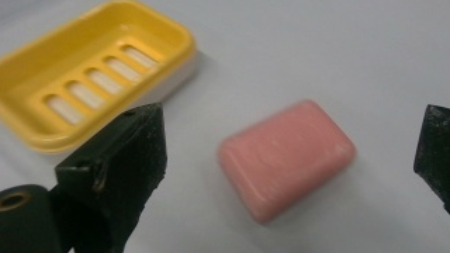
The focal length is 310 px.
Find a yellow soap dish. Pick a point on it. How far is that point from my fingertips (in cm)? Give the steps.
Where the fingertips would meet: at (283, 124), depth ≈ 11.2 cm
Yellow soap dish: at (26, 89), depth ≈ 21.6 cm
Forward = object depth - fingertip depth = 21.6 - 11.2 = 10.4 cm
Right of the fingertips ≈ -17.5 cm
Down from the fingertips ≈ -1.9 cm
Straight-line distance = √(forward² + right² + down²) = √(10.4² + (-17.5)² + (-1.9)²) = 20.4 cm
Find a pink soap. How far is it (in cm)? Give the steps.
Position in the image: (286, 156)
Opposite edges: (235, 188), (335, 122)
Apparent span = √((335 - 235)² + (188 - 122)²) = 120 px
True span ≈ 7.8 cm
Distance = focal length × true span / apparent span = 310 × 7.8 / 120 = 20.1 cm
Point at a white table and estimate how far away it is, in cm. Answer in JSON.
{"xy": [384, 23], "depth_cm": 32.4}
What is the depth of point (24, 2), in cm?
29.9
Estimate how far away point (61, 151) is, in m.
0.174
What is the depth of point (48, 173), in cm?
19.7
